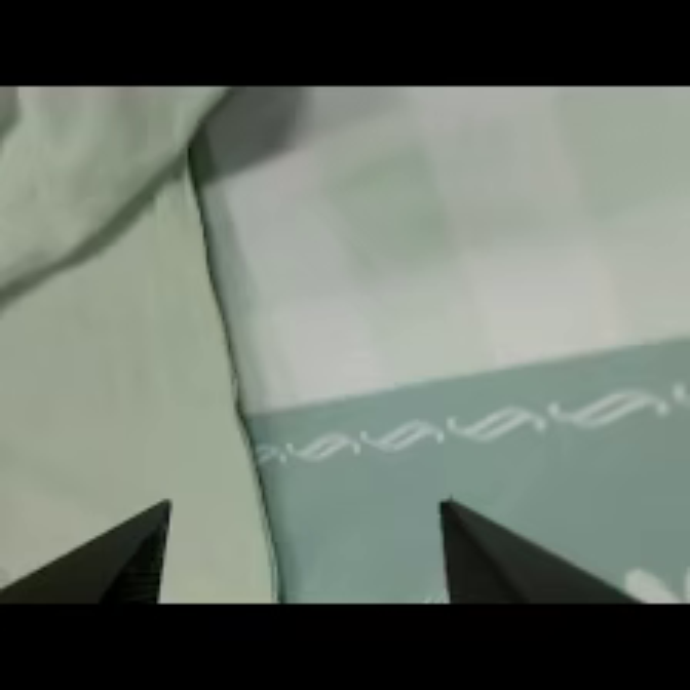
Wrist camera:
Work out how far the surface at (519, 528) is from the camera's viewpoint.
24.7 centimeters.
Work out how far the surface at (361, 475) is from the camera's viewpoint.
27.7 centimeters.
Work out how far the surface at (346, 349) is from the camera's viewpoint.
26.6 centimeters.
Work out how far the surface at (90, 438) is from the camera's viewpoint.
36.3 centimeters.
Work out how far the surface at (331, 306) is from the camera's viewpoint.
26.4 centimeters.
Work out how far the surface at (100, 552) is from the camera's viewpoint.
15.5 centimeters.
